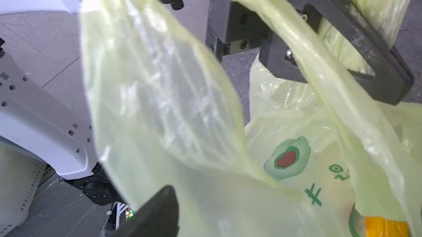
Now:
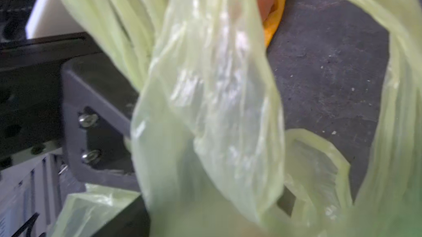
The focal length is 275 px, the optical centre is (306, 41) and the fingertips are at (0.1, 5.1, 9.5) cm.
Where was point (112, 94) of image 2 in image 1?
out of view
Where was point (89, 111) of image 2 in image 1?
[308, 9]
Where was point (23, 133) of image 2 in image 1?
[248, 24]
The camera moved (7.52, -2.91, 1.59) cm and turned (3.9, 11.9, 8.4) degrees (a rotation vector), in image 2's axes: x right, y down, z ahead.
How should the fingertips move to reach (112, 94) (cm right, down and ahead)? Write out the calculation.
In image 1: out of view, so can't triangulate
Estimated depth ≈ 12.0 cm
Right of the camera ≈ -8.4 cm
Down from the camera ≈ 2.1 cm
From the fingertips = (right, down, depth) − fingertips = (-8.4, 2.1, 12.0) − (0.1, 5.1, 9.5) = (-8.5, -3.0, 2.5) cm
Would the fingertips close on that exact spot? no
